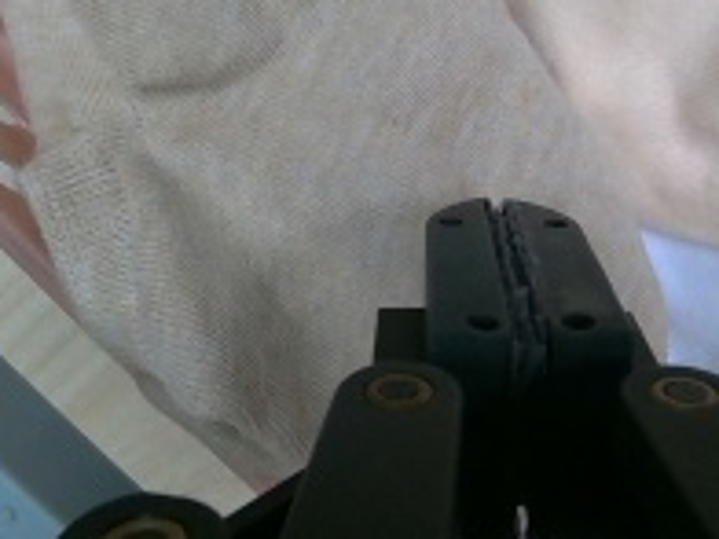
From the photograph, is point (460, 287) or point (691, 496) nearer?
point (691, 496)

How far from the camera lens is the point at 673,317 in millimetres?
148

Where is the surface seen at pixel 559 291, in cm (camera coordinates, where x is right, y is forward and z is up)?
(2.3, 8.9, -0.2)

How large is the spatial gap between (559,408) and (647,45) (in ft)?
0.259

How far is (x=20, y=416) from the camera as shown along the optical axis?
96 millimetres

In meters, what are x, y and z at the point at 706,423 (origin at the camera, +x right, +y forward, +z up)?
(0.030, 0.067, -0.013)

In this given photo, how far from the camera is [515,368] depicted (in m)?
0.082

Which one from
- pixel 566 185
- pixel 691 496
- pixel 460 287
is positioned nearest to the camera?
pixel 691 496

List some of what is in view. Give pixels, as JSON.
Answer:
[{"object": "tan sock", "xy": [203, 155]}]

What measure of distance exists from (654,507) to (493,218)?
0.200ft

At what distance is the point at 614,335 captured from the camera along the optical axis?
0.080 m

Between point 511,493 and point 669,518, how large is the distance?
0.025 metres

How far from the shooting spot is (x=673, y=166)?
138mm

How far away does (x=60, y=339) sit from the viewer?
177mm

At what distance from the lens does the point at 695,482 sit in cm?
6.0

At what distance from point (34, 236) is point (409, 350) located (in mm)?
53

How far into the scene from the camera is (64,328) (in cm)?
17.6
